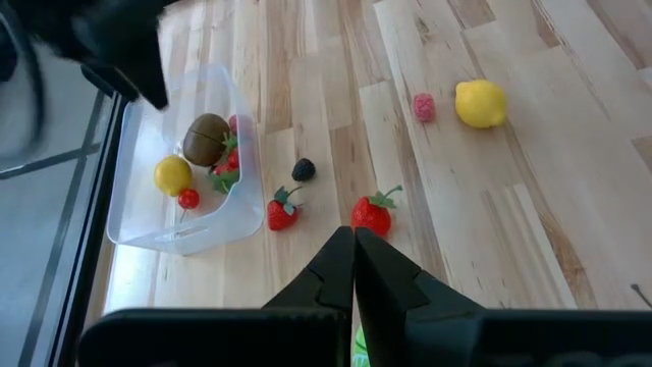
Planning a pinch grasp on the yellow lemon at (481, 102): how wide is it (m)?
About 0.046 m

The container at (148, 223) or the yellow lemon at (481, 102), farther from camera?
The container

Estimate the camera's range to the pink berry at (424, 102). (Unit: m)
About 0.341 m

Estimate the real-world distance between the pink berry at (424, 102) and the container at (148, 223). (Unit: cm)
About 35.2 cm

